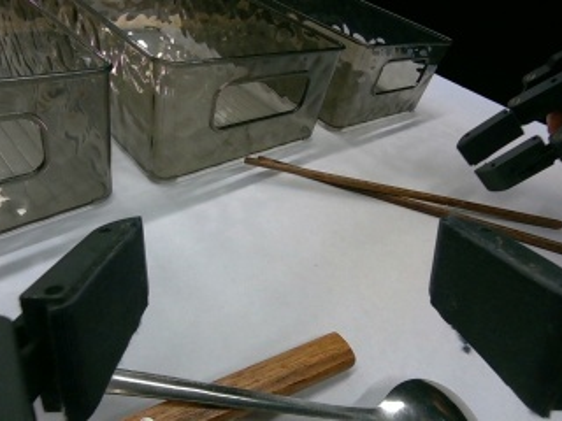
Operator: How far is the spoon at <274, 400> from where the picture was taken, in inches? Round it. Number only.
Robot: 5
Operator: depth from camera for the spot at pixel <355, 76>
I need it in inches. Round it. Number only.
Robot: 12
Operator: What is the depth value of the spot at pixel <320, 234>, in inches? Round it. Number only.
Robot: 9
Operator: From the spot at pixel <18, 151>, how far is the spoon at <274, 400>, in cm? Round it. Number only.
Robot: 19
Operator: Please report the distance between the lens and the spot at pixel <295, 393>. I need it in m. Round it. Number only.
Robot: 0.15
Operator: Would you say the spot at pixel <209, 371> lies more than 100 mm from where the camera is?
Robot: yep
